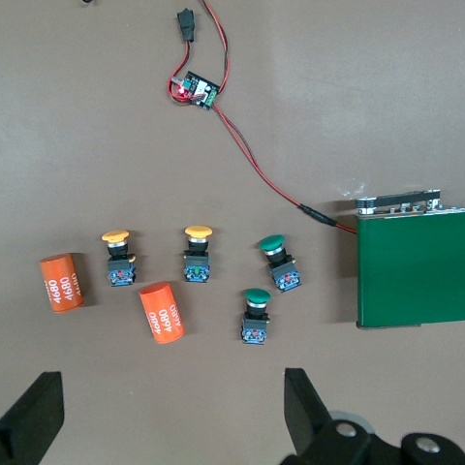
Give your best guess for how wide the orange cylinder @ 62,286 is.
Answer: Approximately 4.5 centimetres.
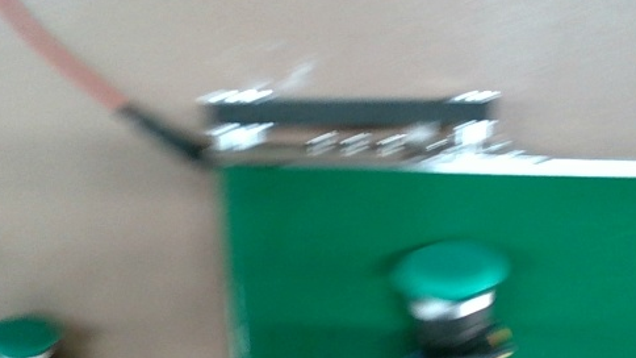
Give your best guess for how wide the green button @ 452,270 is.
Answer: Approximately 2.4 centimetres.
